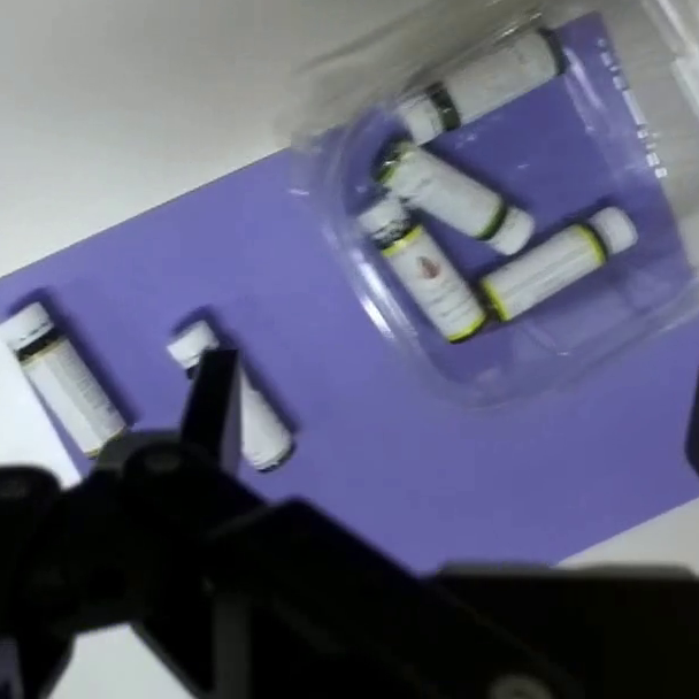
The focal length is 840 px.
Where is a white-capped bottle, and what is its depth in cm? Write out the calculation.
Location: (592, 240)
Opposite edges: (490, 303), (629, 221)
Size in pixels = √((629 − 490)² + (303 − 221)²) = 161 px
Physical size ≈ 7.7 cm
Depth = focal length × physical size / size in pixels = 840 × 7.7 / 161 = 40.2 cm
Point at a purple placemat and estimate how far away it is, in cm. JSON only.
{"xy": [511, 482], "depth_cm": 44.5}
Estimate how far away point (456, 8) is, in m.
0.401
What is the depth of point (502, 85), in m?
0.385
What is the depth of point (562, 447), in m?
0.445
